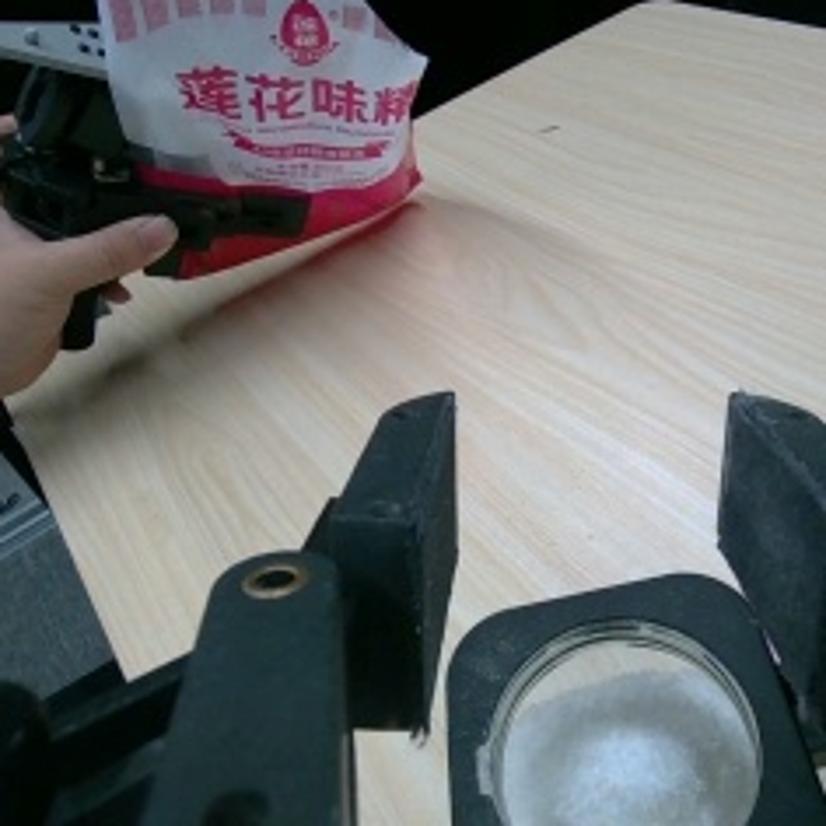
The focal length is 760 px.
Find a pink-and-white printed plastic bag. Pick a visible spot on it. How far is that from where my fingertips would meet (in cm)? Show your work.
Where the fingertips would meet: pixel (587, 449), depth ≈ 11.2 cm
Pink-and-white printed plastic bag: pixel (264, 75), depth ≈ 33.5 cm
Ahead = object depth - fingertip depth = 33.5 - 11.2 = 22.3 cm
Right of the fingertips ≈ -12.5 cm
Down from the fingertips ≈ -15.3 cm
Distance = sqrt(ahead^2 + right^2 + down^2) = sqrt(22.3^2 + (-12.5)^2 + (-15.3)^2) = 29.8 cm
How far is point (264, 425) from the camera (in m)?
0.375
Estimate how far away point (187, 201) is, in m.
0.362
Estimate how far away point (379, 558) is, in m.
0.072
